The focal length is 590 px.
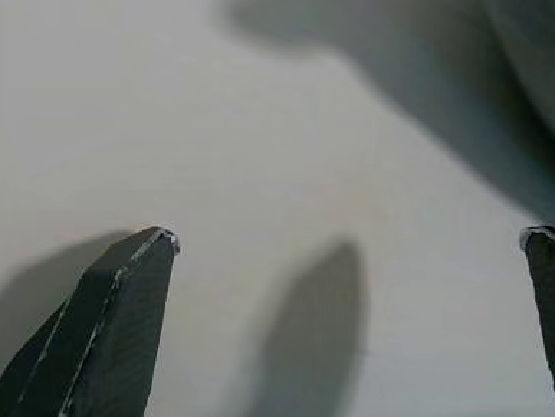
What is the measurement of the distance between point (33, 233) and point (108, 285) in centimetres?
3.2

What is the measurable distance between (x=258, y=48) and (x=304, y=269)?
0.06 m

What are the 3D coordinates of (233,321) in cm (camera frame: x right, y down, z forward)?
(-0.9, 2.4, 12.4)

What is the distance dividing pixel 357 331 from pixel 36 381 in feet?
0.26

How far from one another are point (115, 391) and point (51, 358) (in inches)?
0.46

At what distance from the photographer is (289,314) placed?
0.427 ft

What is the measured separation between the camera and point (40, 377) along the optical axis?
0.236 ft

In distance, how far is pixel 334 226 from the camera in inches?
5.48

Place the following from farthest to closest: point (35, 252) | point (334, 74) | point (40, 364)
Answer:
point (334, 74) > point (35, 252) > point (40, 364)

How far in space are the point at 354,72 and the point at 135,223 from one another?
72 millimetres

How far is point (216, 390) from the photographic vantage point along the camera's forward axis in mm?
121

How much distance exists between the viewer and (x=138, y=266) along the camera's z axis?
91 mm

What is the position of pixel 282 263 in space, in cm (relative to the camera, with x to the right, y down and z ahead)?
(0.1, 1.2, 13.1)

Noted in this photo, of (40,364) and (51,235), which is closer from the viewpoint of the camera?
(40,364)

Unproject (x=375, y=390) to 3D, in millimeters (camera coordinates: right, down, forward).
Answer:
(23, 42, 136)

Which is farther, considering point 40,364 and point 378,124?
point 378,124

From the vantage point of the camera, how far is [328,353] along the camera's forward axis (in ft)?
0.43

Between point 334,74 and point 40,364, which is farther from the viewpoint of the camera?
point 334,74

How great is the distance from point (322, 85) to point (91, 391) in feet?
0.32

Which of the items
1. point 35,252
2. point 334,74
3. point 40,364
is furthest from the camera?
point 334,74

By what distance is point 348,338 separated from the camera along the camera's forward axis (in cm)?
13.5

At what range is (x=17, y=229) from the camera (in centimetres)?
10.6

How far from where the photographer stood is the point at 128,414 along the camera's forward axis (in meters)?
0.09
